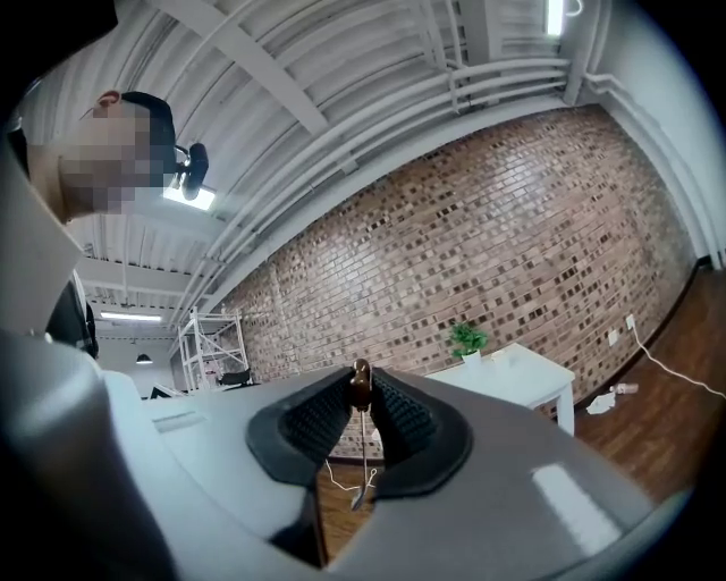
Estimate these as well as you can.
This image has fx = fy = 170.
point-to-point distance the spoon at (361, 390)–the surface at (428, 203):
1.4 m
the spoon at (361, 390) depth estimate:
0.1 m
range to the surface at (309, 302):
1.6 m
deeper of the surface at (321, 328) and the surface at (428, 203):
the surface at (321, 328)
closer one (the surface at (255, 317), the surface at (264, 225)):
the surface at (264, 225)
